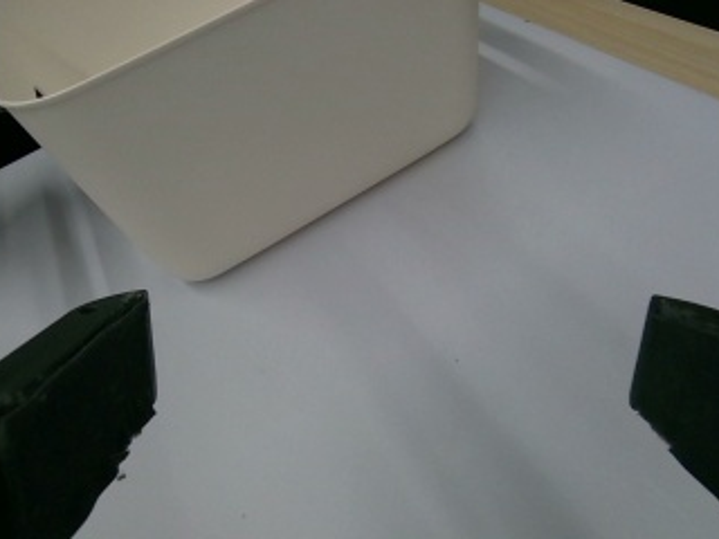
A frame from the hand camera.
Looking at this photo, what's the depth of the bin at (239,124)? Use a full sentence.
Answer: The distance between the lens and the bin at (239,124) is 24.0 centimetres.
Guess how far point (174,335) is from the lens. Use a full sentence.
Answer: From the look of it, point (174,335) is 29.4 centimetres from the camera.
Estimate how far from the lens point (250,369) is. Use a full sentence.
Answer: The distance between the lens and point (250,369) is 26.9 centimetres.
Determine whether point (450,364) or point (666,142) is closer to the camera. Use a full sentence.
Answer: In the depth comparison of point (450,364) and point (666,142), the closer one is point (450,364).
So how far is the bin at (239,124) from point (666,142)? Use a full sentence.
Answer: distance from the bin at (239,124) to point (666,142) is roughly 25.4 centimetres
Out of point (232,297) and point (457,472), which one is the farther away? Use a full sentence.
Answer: Of point (232,297) and point (457,472), the one sitting further away is point (232,297).
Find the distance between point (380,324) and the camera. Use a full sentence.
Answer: The distance from the camera to point (380,324) is 26.9 centimetres.
